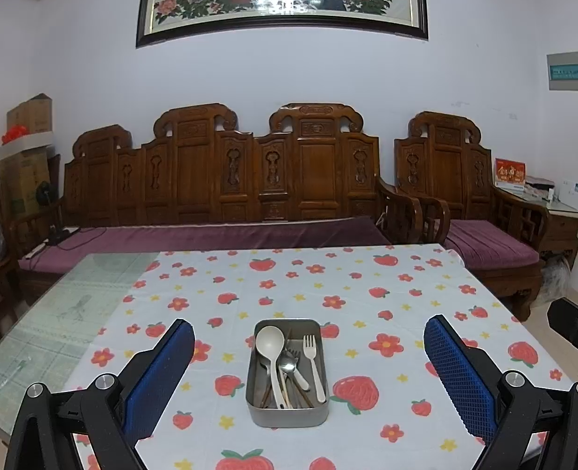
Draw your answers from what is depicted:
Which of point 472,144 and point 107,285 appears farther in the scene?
point 472,144

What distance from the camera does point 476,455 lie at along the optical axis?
10.10 inches

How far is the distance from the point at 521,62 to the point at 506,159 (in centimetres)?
80.9

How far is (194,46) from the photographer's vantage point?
4.516 ft

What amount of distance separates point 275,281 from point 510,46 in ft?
7.353

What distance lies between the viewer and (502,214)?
4.562 feet

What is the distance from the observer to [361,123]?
1.492m

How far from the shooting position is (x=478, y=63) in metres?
1.338

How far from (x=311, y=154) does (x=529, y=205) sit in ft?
4.151

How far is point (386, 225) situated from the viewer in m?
1.350

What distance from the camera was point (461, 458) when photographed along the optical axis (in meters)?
0.262

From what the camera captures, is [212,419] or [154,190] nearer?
[212,419]

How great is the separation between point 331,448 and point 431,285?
54.1 cm

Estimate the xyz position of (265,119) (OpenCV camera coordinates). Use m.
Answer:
(-0.138, -0.651, 1.534)

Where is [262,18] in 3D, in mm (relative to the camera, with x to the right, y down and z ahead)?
(-181, -1251, 1314)

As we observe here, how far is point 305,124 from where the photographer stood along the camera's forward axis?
151.3 cm

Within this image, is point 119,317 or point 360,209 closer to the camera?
point 119,317
